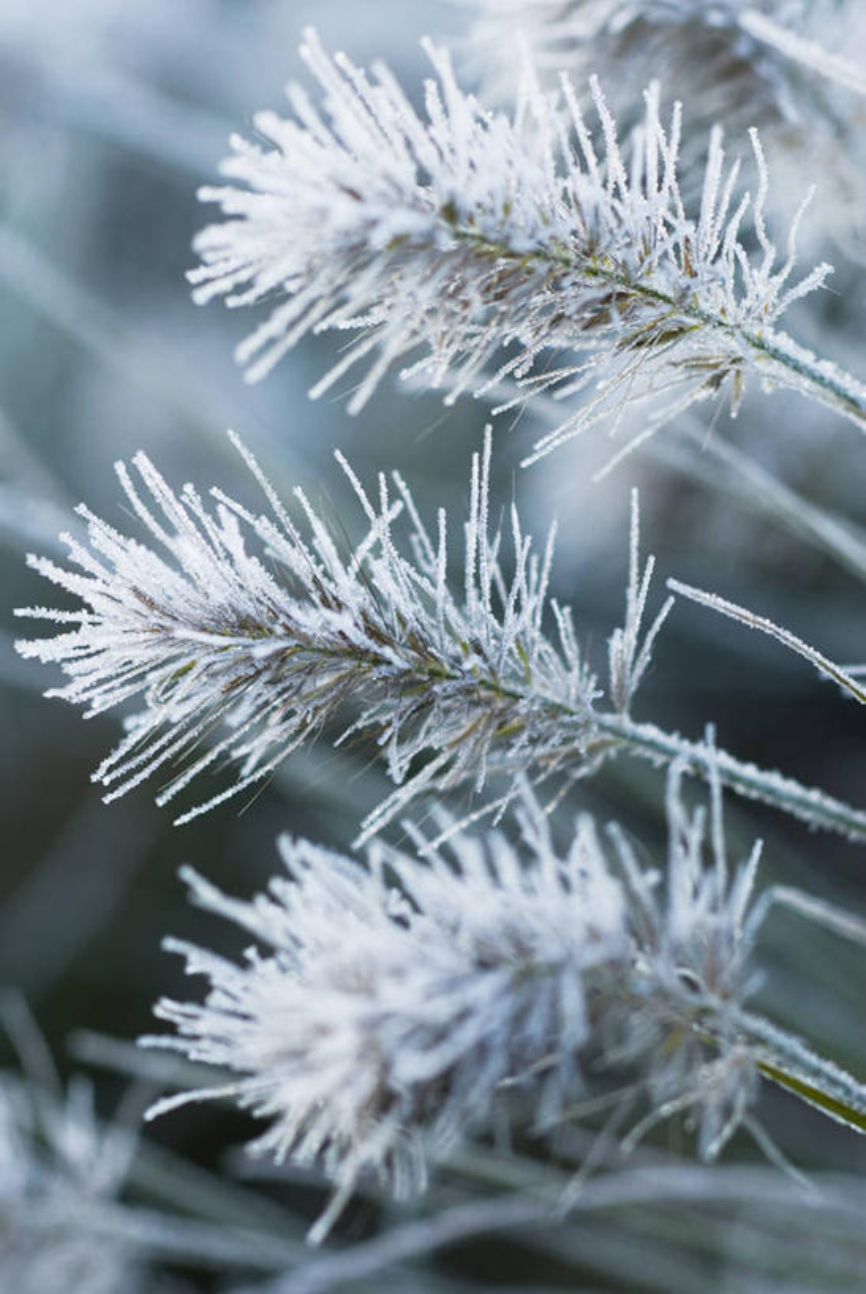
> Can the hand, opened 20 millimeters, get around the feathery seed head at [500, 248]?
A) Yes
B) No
B
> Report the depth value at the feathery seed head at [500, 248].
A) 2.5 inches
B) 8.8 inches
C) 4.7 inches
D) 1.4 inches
B
